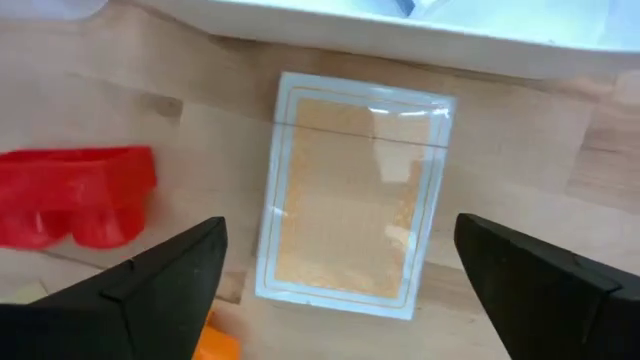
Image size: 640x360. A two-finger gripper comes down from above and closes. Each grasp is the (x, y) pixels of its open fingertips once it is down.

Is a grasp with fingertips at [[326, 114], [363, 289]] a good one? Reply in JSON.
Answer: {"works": false, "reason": "too_narrow"}

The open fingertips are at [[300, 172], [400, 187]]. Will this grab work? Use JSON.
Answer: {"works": false, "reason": "too_narrow"}

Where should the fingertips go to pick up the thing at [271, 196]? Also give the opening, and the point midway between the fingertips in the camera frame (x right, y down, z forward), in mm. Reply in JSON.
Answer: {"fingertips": [[246, 179], [449, 211]], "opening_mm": 89, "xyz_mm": [13, 7, 141]}

